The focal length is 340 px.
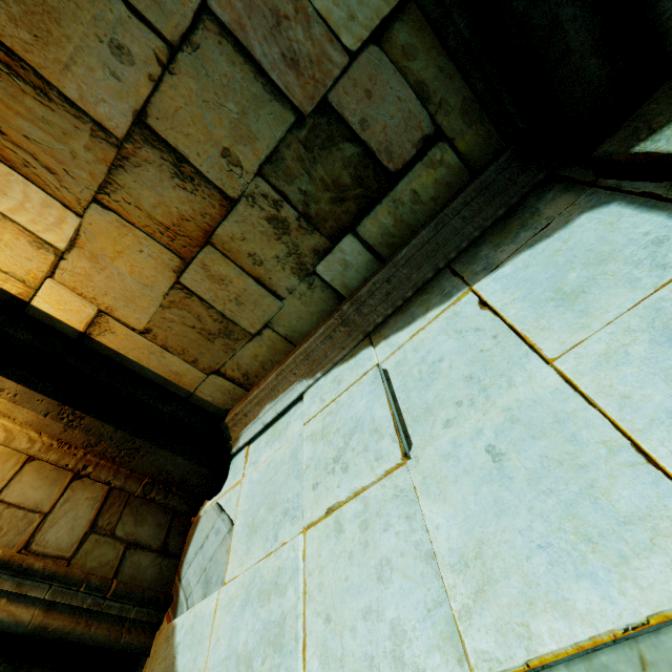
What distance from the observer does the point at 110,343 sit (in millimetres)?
2842

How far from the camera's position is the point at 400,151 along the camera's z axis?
2.26 meters

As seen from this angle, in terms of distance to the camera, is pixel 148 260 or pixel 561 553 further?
pixel 148 260

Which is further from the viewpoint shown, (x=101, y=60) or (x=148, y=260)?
(x=148, y=260)

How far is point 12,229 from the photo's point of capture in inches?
91.2

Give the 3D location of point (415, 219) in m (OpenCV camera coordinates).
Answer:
(0.59, -0.87, 2.51)

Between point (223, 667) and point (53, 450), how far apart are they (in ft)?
6.56

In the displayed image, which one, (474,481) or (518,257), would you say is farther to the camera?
(518,257)

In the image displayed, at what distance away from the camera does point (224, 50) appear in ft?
6.30

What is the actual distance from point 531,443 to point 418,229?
1758mm

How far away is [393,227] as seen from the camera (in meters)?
2.52

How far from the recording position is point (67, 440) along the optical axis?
256cm

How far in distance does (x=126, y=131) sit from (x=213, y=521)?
294 cm

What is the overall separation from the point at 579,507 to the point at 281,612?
1.48m

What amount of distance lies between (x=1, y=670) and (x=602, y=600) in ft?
10.5

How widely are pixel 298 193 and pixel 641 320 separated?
6.58 feet

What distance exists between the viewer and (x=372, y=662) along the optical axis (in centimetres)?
126

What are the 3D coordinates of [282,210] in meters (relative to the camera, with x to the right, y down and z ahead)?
(-0.38, -0.89, 2.39)

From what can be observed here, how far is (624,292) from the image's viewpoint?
1.36 m

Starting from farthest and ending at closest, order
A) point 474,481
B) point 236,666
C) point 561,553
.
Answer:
point 236,666
point 474,481
point 561,553

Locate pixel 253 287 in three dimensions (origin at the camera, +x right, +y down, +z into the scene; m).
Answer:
(-0.66, -0.39, 2.68)

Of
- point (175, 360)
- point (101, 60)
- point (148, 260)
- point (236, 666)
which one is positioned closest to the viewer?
point (236, 666)

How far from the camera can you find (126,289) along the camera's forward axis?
8.55 feet
